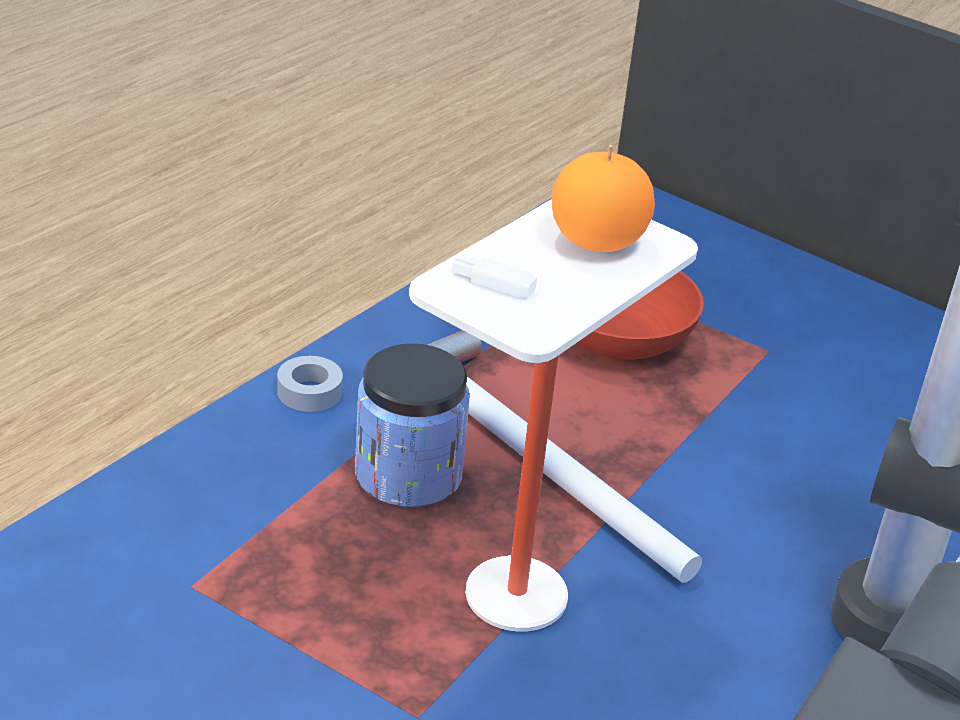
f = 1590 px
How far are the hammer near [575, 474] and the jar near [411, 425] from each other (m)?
approx 0.15 m
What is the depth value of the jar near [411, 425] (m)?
Close to 1.22 m.
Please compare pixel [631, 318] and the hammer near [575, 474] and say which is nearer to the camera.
The hammer near [575, 474], it seems.
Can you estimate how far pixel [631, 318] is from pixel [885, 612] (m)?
Close to 0.44 m.
